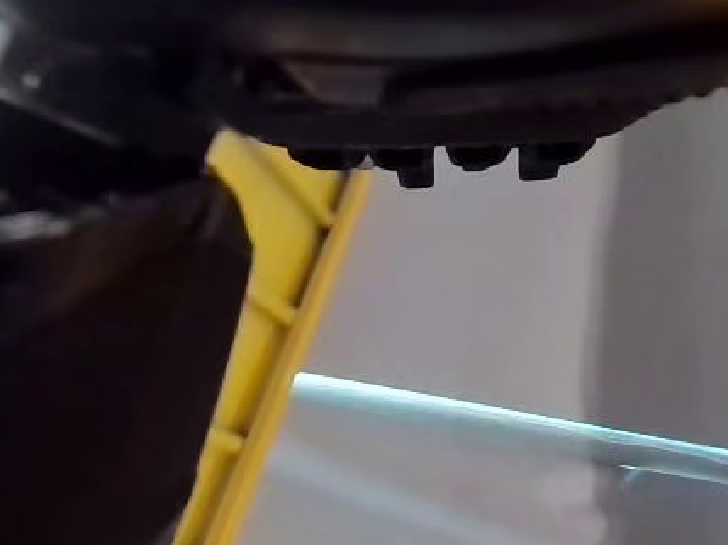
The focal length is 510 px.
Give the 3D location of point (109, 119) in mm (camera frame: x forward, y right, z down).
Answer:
(60, -29, -17)

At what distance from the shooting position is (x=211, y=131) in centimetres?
6.6

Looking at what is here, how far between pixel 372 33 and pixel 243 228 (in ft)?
0.109

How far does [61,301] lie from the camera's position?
5.4 cm

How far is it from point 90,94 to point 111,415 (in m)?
0.037

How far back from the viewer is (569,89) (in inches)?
2.29

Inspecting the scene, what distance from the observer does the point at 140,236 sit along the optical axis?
0.190ft

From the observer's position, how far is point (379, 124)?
68 mm

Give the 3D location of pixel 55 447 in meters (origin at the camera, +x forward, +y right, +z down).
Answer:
(0.059, -0.034, 0.019)

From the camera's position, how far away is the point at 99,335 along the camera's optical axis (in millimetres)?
59

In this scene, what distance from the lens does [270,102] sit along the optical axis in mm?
64

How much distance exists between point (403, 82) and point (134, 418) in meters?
0.053

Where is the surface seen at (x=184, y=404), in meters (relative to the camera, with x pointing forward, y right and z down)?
(0.072, -0.024, 0.018)

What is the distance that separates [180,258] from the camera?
6.4 cm

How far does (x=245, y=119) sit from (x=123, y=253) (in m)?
0.023

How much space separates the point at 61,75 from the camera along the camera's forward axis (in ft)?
0.192

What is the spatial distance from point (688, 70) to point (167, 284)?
6.4 centimetres
